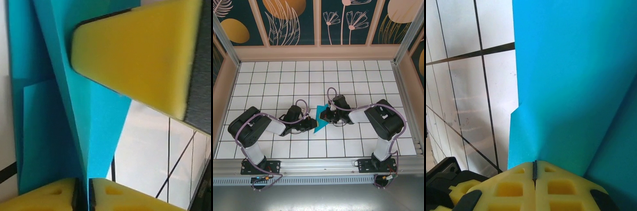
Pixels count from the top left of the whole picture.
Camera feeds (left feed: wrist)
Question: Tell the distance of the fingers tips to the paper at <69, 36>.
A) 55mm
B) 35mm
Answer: A) 55mm

